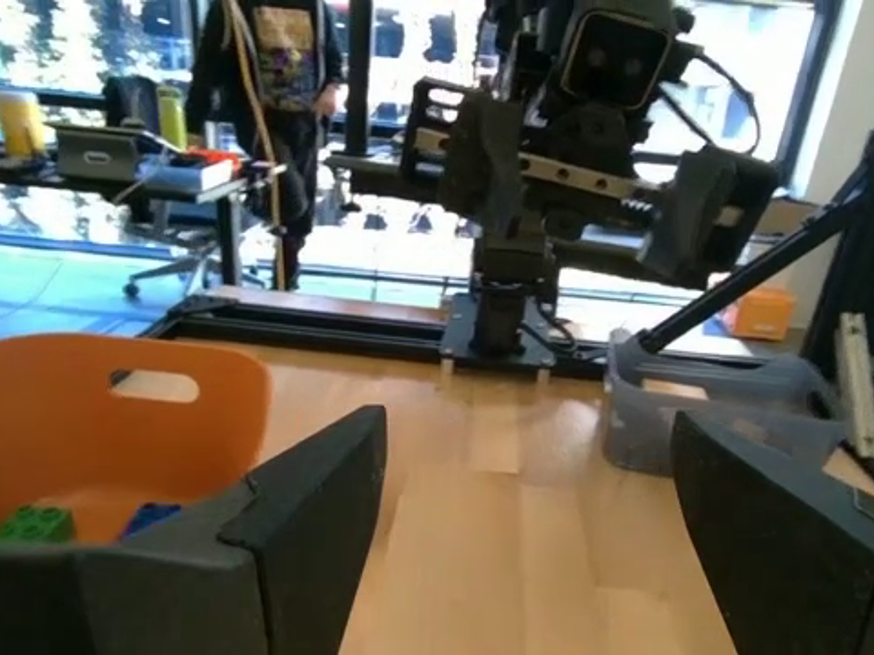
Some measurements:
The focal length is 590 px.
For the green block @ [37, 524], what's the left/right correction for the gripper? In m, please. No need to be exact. 0.27 left
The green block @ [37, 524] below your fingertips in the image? yes
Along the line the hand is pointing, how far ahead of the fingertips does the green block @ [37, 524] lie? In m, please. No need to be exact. 0.18
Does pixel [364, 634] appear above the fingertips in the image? no
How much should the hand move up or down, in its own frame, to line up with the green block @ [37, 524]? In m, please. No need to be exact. 0.16 down
